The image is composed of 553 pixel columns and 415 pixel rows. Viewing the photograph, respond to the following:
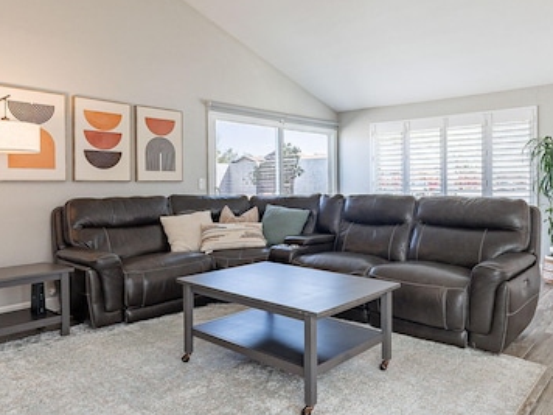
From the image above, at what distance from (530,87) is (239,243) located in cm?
386

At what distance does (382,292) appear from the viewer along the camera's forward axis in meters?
2.57

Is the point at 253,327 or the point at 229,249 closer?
the point at 253,327

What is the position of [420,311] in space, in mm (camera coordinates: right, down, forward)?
(979, 699, 2944)

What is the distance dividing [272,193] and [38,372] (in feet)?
12.2

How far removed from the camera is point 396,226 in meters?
3.95

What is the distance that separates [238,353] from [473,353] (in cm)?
146

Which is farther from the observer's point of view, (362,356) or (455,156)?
(455,156)

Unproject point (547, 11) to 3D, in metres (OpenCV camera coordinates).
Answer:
(2.43, -1.76, 3.65)

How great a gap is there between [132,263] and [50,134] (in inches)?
56.5

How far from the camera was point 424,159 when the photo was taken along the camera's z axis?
6.03 m

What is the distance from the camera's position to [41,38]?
164 inches

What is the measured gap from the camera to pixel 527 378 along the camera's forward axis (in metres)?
2.38

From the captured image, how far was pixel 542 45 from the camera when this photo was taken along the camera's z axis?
4163mm

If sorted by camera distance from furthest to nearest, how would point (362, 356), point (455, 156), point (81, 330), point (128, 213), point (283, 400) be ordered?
point (455, 156) > point (128, 213) > point (81, 330) > point (362, 356) > point (283, 400)

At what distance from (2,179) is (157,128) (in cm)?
147

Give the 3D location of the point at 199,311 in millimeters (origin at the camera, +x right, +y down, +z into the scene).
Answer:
(-630, 890, 4045)

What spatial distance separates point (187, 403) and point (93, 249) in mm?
2106

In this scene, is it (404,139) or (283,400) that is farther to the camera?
(404,139)

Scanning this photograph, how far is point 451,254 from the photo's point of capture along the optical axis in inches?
136

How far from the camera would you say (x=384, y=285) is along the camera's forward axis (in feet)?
8.79

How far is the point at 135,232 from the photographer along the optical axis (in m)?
4.39

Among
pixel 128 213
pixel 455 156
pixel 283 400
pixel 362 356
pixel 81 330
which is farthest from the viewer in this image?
pixel 455 156
